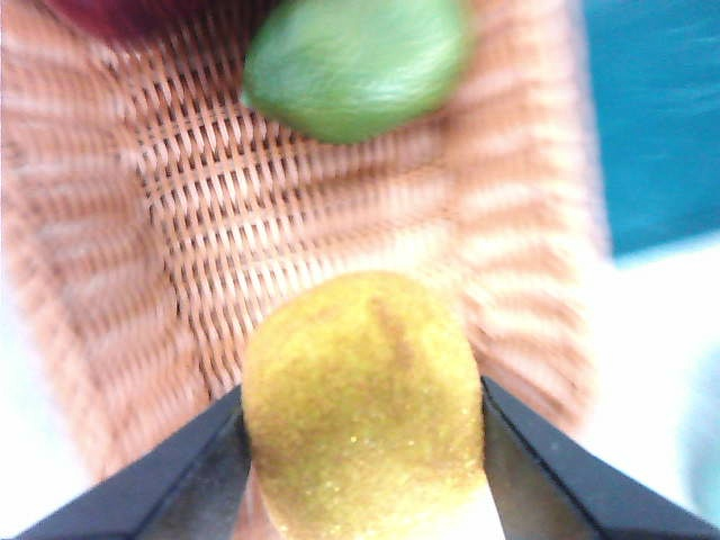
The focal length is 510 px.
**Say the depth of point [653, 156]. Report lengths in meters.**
0.254 m

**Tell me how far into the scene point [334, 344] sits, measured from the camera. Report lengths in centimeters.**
9.8 cm

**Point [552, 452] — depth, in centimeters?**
8.7 cm

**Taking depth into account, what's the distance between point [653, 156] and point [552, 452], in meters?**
0.218 m

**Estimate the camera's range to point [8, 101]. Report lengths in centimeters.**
17.2 cm

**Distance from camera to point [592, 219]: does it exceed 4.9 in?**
yep

